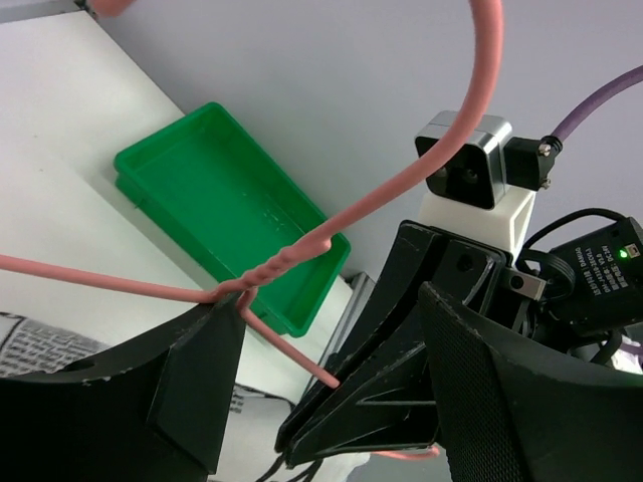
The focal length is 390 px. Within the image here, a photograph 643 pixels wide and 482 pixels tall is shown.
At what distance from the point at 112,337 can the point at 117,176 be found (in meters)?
0.24

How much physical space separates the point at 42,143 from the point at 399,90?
516 mm

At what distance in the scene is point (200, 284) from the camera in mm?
594

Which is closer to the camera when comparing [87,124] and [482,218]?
[482,218]

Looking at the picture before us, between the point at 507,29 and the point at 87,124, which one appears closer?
the point at 507,29

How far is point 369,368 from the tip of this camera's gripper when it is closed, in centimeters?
4.8

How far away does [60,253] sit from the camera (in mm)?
487

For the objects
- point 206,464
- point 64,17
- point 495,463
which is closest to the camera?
point 495,463

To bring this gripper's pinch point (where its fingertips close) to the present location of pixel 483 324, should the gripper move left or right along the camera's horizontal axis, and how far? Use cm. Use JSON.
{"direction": "right", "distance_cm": 3.9}

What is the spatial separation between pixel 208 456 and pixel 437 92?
0.59 metres

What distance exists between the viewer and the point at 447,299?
4.74 inches

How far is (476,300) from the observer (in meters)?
0.18

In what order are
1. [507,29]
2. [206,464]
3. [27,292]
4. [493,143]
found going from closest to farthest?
[206,464] → [493,143] → [27,292] → [507,29]

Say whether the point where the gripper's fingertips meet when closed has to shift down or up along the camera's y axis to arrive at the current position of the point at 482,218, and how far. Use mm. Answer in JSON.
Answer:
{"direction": "up", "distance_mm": 31}

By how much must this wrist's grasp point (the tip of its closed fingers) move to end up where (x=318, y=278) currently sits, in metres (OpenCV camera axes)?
(-0.015, 0.049, 0.573)

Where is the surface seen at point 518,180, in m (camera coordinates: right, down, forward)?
(0.092, -0.029, 0.187)

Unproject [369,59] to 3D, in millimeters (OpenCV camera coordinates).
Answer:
(65, -278, 596)

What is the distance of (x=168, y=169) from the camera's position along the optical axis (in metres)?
0.64

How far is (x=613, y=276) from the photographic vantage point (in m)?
0.21

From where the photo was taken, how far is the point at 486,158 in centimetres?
17.5

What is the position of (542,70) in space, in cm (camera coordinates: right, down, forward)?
(29.1, -23.1, 52.5)

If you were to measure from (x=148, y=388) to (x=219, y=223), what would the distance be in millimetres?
612

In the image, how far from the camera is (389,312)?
0.19m

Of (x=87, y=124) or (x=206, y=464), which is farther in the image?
(x=87, y=124)

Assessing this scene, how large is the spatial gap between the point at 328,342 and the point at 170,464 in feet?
2.13

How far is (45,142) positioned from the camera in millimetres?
532

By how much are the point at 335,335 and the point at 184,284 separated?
0.966 feet
